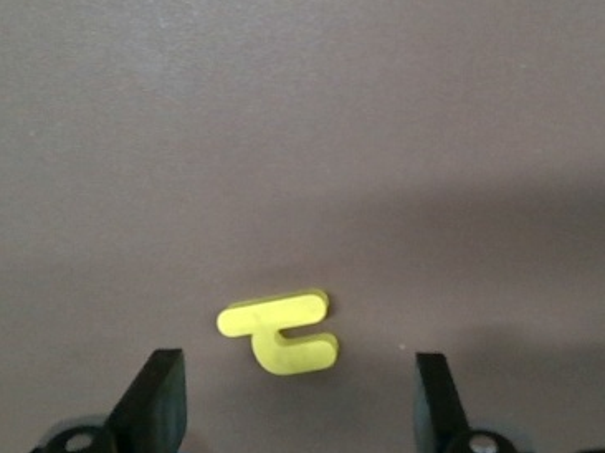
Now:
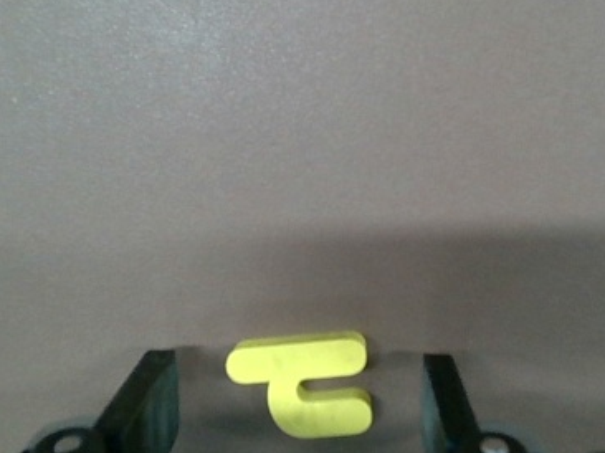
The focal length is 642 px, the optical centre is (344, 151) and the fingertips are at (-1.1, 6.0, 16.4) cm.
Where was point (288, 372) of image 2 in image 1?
[267, 325]
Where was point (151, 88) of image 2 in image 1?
[149, 87]
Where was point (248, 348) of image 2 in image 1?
[234, 308]
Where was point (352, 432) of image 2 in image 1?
[321, 367]
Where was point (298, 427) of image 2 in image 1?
[278, 366]
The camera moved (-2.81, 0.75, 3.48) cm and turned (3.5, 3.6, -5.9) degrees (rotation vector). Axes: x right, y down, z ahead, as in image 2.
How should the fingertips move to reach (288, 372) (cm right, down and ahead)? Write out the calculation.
Same point in image 1: (267, 325)
Lens distortion: small
With the camera's turn undone = (267, 325) rotated by (-3.5, -3.6, 5.9) degrees = (204, 359)
Shift in x = 204 - 288 = -84 px
Pixels from centre = 204 - 344 = -140 px
Depth = (focal length * move right - pixels from centre * move ahead) / shift = (642 * (-2.81) - (-140) * 3.48) / (-84) = (-1804.02 - (-487.2)) / (-84) = -1316.82 / (-84) = 15.7 cm
Right of the camera = (x - centre x) * depth / focal length = (288 - 344) * 15.7 / 642 = -1.4 cm
Down from the camera = (y - centre y) * depth / focal length = (372 - 151) * 15.7 / 642 = 5.4 cm
Offset = (right, down, depth) - fingertips = (-1.4, 5.4, 15.7) - (-1.1, 6.0, 16.4) = (-0.3, -0.6, -0.7) cm
Between the fingers? yes
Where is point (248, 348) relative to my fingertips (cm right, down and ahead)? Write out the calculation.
Same point in image 1: (234, 308)
Lens distortion: small
With the camera's turn undone = (234, 308) rotated by (-3.5, -3.6, 5.9) degrees = (172, 338)
Shift in x = 172 - 248 = -76 px
Pixels from centre = 172 - 344 = -172 px
Depth = (focal length * move right - pixels from centre * move ahead) / shift = (642 * (-2.81) - (-172) * 3.48) / (-76) = (-1804.02 - (-598.56)) / (-76) = -1205.46 / (-76) = 15.9 cm
Right of the camera = (x - centre x) * depth / focal length = (248 - 344) * 15.9 / 642 = -2.4 cm
Down from the camera = (y - centre y) * depth / focal length = (348 - 151) * 15.9 / 642 = 4.9 cm
Offset = (right, down, depth) - fingertips = (-2.4, 4.9, 15.9) - (-1.1, 6.0, 16.4) = (-1.3, -1.1, -0.5) cm
Between the fingers? maybe
